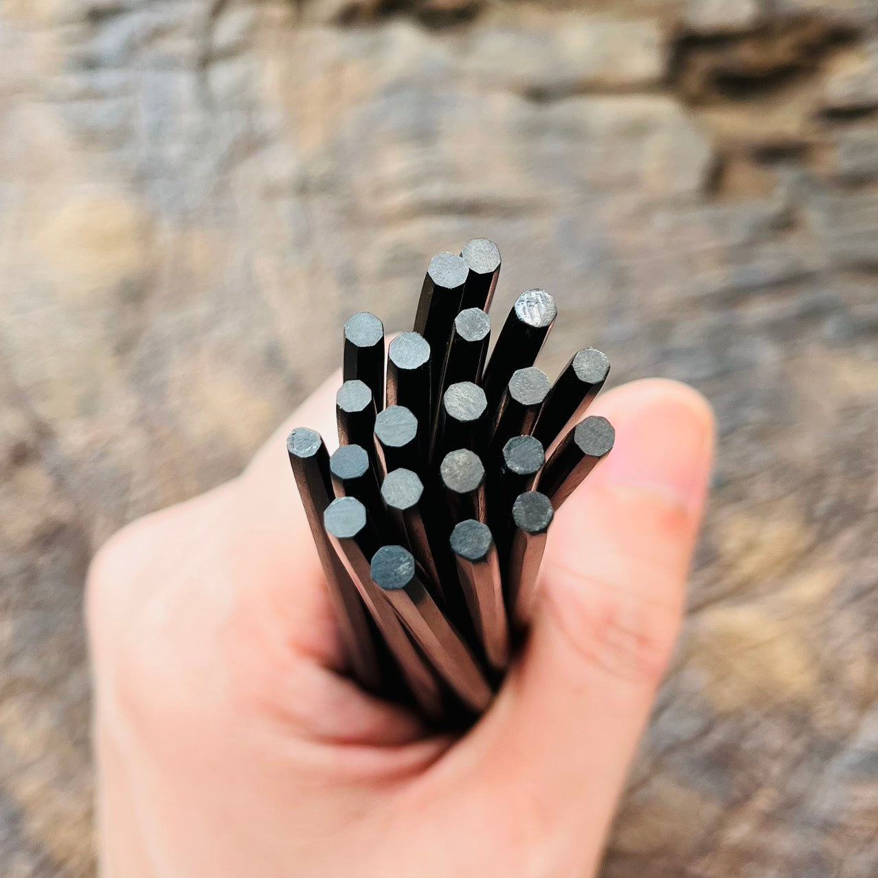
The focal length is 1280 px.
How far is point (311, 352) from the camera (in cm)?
29.5
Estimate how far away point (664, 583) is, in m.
0.222
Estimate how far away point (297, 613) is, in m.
0.230
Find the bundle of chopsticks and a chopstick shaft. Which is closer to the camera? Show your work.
Bundle of chopsticks: pixel (445, 483), depth: about 17.8 cm
Chopstick shaft: pixel (332, 565), depth: about 20.4 cm
Comparison: 17.8 < 20.4
Closer: bundle of chopsticks
